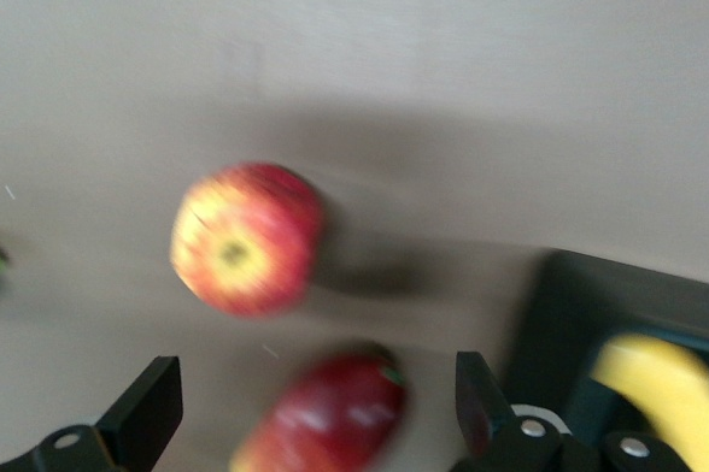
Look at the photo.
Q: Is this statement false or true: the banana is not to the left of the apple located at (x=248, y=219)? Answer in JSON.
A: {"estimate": "true"}
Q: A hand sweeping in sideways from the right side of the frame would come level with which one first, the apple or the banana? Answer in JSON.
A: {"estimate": "the banana"}
